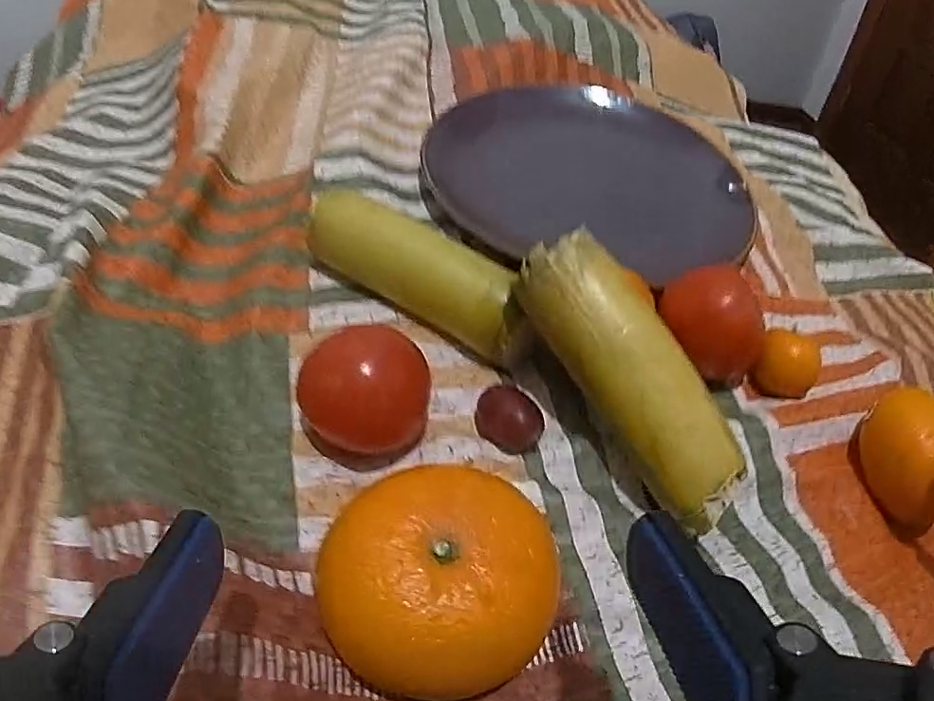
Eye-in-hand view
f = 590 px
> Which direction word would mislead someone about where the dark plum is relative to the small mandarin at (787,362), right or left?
right
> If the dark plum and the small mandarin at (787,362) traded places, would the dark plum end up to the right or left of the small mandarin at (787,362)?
right
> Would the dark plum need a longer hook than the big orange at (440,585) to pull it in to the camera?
yes
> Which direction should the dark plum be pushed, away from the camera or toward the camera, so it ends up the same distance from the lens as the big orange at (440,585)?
toward the camera
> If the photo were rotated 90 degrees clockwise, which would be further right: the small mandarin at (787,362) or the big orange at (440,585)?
the small mandarin
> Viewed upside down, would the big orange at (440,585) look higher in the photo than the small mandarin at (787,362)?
yes
